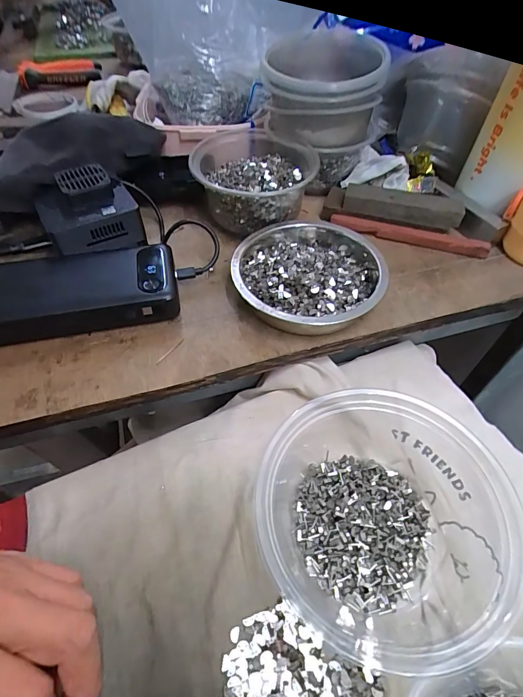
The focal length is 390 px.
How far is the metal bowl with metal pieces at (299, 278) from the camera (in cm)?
32.0
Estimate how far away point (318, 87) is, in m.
0.348
